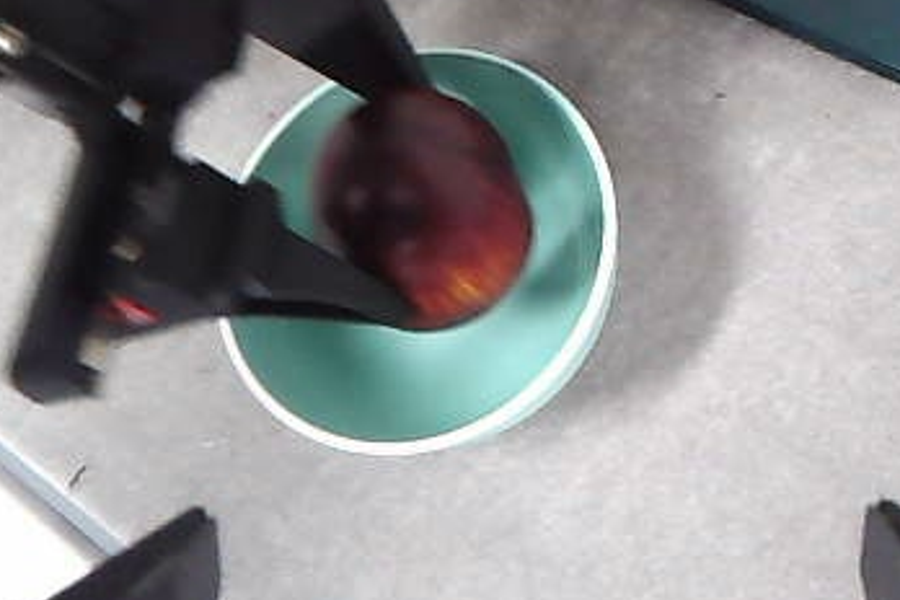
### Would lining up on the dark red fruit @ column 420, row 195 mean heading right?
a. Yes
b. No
b

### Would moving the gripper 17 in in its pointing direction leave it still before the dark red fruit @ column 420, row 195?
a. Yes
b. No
b

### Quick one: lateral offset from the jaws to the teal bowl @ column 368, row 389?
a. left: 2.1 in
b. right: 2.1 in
a

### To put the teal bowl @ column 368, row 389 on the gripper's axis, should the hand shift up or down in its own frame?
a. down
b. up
a

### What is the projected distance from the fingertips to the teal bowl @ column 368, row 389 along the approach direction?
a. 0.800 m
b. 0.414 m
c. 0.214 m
c

